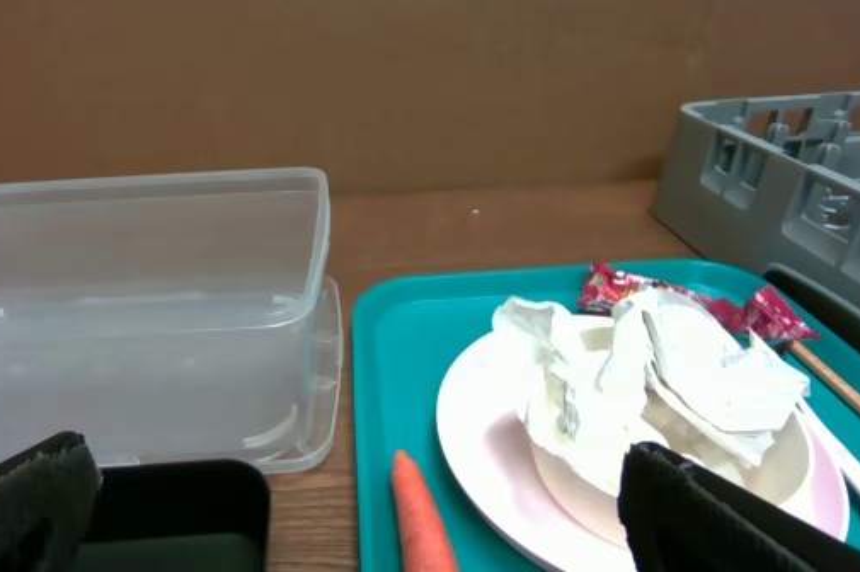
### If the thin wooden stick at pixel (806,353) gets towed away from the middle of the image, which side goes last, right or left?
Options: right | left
left

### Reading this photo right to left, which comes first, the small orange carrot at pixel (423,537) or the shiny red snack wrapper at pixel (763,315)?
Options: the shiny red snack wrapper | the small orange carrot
the shiny red snack wrapper

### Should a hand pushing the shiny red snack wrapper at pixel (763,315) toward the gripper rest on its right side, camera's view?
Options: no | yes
yes

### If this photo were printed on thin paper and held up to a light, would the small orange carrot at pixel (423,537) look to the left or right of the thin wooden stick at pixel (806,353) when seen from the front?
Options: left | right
left

